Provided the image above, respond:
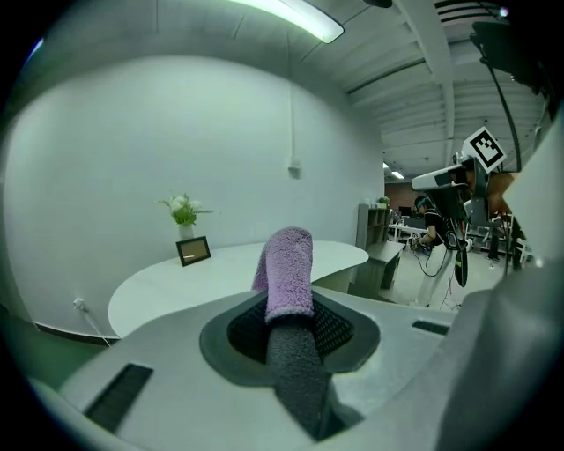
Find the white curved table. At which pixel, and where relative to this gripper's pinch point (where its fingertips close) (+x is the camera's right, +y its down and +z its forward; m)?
[177,286], offset (-0.368, 0.159, 0.243)

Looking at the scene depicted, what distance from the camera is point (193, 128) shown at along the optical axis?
0.591 m

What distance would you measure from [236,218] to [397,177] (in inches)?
213.47

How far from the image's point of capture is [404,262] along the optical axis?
245.8cm

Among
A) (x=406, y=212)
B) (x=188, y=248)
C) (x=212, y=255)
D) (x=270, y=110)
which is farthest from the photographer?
(x=406, y=212)

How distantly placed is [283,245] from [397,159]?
15.773 ft

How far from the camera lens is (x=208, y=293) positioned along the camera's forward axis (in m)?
0.347

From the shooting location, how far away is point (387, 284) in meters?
1.698

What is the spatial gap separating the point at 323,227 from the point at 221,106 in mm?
1248

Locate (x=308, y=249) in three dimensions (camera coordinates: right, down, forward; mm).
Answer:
(21, 22, 111)

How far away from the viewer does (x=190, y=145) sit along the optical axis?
23.85 inches

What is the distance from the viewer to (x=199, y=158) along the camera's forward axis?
2.111 feet

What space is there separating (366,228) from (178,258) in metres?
1.774

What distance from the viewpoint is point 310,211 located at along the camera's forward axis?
1.105 meters

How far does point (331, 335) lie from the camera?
6.2 centimetres

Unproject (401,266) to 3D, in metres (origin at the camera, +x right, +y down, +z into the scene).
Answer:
(2.579, 0.939, 2.299)

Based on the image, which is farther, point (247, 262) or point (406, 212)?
point (406, 212)

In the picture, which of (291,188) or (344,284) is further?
(291,188)
